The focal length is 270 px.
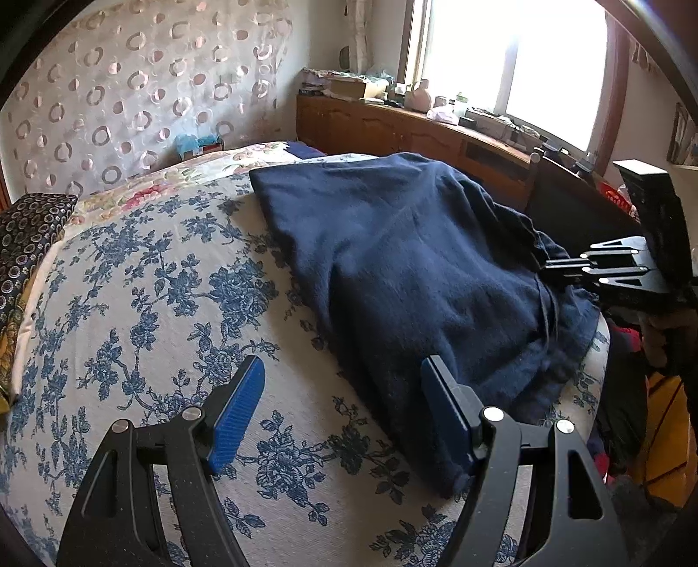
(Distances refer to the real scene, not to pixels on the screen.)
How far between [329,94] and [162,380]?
193.1cm

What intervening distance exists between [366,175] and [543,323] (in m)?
0.214

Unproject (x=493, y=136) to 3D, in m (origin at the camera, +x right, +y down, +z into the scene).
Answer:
(0.826, -0.856, 1.109)

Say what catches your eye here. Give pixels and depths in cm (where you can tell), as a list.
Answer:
- navy blue garment (406, 262): 16.2 cm
- patterned dark cushion (31, 227)
- blue-flowered bedspread (144, 305): 15.4 cm
- wooden cabinet (415, 135): 119.3 cm

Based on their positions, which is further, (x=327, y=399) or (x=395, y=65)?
(x=395, y=65)

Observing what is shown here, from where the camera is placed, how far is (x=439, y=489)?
0.095 m

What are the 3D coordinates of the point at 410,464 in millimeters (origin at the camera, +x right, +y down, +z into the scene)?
(32, 80, 105)

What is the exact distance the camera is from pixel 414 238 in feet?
0.608

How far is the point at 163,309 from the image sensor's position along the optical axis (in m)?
0.154

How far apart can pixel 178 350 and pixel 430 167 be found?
11.50 inches

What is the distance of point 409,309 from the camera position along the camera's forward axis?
0.138 m

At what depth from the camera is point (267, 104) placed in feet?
5.106

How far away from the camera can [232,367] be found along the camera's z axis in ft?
0.442

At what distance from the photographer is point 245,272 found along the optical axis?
186 millimetres

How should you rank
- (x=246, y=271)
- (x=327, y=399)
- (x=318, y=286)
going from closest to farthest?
1. (x=327, y=399)
2. (x=318, y=286)
3. (x=246, y=271)

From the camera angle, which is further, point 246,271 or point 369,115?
point 369,115

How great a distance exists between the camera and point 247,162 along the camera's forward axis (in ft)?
3.356

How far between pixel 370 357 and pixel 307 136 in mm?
2093
